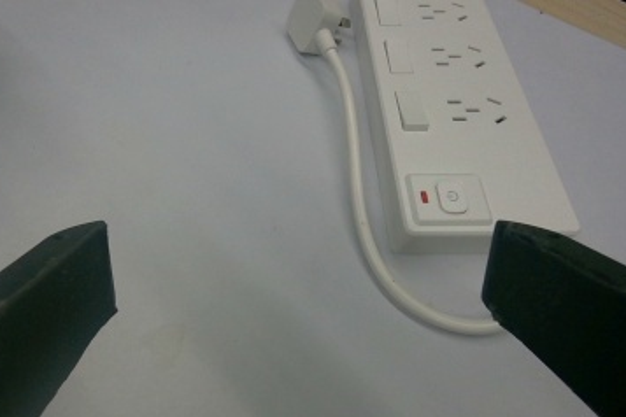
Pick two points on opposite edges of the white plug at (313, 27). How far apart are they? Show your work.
True span ~ 4.3 cm
Endpoints: (288, 27), (349, 27)
Span in pixels = 349 - 288 = 61 px
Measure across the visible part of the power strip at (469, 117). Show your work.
True span ~ 8.9 cm
Endpoints: (370, 134), (528, 108)
Span in pixels = sqrt((528 - 370)**2 + (134 - 108)**2) = 160 px
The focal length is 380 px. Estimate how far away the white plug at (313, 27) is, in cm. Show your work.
Distance = focal length * true span / span in pixels = 380 * 4.3 / 61 = 26.8 cm
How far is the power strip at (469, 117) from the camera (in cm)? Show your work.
Distance = focal length * true span / span in pixels = 380 * 8.9 / 160 = 21.1 cm
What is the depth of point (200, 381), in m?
0.176
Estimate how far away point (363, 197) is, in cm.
20.9
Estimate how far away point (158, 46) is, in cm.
28.1
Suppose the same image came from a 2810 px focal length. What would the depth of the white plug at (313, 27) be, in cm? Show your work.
Distance = focal length * true span / span in pixels = 2810 * 4.3 / 61 = 198.1 cm
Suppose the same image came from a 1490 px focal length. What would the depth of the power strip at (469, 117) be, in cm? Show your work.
Distance = focal length * true span / span in pixels = 1490 * 8.9 / 160 = 82.9 cm
